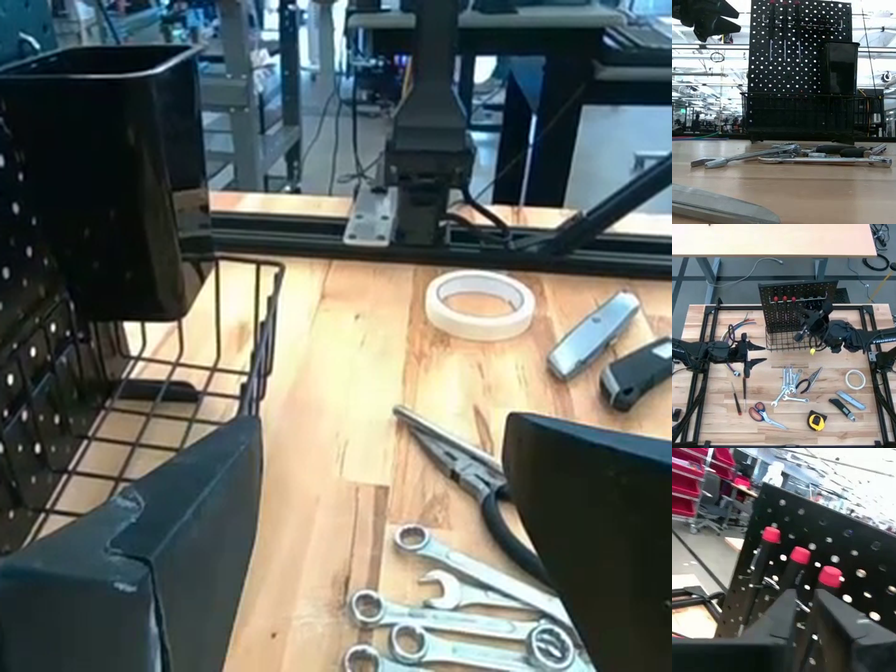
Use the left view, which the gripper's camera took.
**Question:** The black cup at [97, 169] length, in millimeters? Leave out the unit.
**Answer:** 149

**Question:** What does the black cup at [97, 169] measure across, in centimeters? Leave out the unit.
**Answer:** 8.7

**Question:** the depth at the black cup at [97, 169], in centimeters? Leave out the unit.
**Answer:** 28.0

